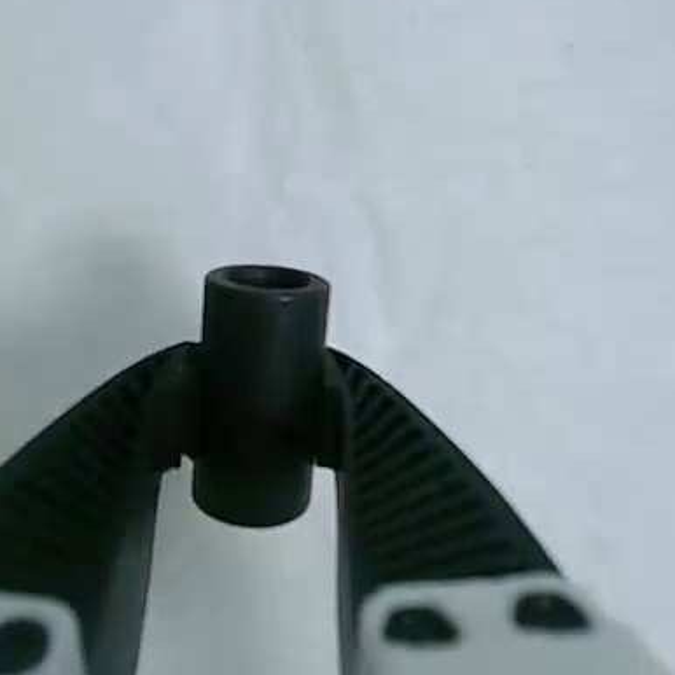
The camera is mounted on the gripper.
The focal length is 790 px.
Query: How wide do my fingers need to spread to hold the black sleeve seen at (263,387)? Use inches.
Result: About 0.8 inches
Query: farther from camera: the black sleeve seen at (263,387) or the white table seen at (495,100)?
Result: The white table
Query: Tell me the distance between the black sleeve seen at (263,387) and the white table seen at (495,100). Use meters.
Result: About 0.097 meters
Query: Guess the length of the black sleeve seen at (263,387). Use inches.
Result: About 1.7 inches
